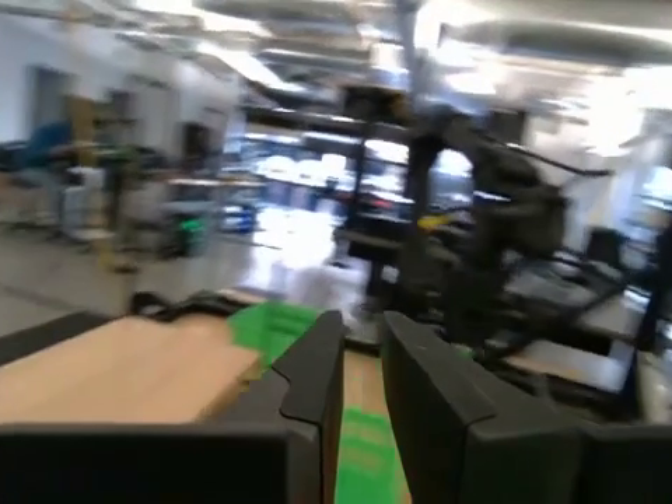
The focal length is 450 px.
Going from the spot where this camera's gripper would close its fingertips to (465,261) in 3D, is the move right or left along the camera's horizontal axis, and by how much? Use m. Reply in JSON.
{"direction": "right", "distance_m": 0.154}

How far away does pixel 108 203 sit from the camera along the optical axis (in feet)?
13.933

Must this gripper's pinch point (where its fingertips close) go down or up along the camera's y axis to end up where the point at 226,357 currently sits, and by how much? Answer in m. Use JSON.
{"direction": "down", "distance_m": 0.109}

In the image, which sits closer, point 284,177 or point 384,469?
point 384,469

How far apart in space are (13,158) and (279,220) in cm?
250.0

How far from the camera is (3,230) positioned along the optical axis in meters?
4.247

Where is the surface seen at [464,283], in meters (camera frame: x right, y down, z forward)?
(0.158, 0.039, 0.568)

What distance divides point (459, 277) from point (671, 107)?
3992mm

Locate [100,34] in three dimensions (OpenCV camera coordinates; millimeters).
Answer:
(-2168, -2000, 4069)

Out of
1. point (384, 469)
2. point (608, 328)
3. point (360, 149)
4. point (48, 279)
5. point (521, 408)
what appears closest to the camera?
point (521, 408)

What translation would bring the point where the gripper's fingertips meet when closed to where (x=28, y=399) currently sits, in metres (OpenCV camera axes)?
(-0.276, 0.109, 0.273)

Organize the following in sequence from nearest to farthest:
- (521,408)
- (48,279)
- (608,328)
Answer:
(521,408)
(608,328)
(48,279)

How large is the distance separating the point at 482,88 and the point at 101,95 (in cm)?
342.7

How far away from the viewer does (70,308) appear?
286.0cm

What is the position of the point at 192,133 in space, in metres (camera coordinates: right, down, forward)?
(-1.413, -1.161, 4.408)

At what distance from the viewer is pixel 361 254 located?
1.233 metres

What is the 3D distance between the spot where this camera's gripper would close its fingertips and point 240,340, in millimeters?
551

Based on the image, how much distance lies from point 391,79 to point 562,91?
55.41 inches

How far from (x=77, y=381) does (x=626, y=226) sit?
401.0cm

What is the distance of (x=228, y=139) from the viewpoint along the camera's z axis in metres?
4.427

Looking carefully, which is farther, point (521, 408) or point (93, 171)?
point (93, 171)

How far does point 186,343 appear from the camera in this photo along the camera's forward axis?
1.871 ft

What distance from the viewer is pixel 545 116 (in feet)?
12.439

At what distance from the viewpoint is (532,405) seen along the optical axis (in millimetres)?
63

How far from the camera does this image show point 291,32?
13.069 feet

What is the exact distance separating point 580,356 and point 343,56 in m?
3.773
